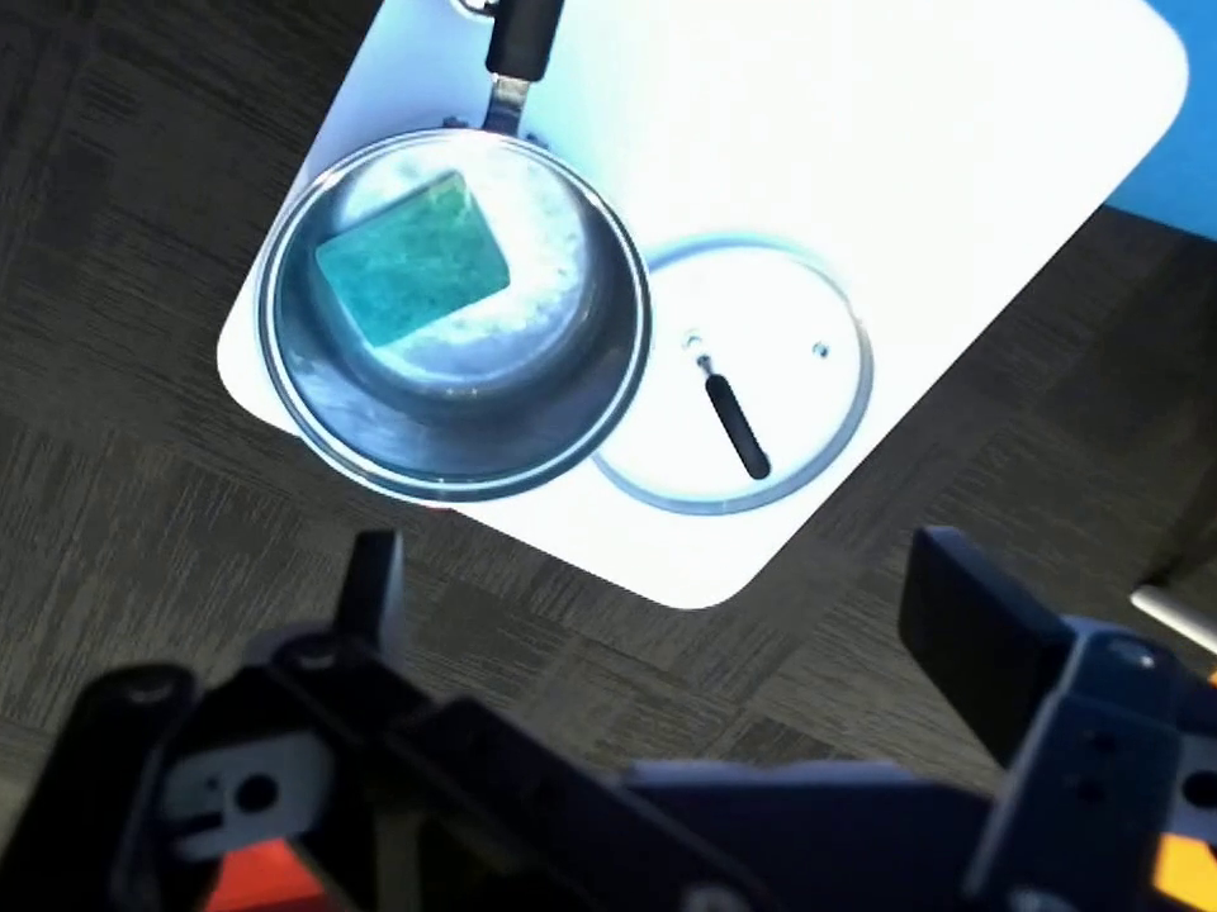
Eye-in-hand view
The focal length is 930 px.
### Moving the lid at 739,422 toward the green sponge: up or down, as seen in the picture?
up

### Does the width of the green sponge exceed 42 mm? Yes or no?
Yes.

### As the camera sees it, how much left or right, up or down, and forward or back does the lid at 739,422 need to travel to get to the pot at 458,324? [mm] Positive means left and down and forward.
[143, -56, 47]

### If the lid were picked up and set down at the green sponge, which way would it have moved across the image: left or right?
left

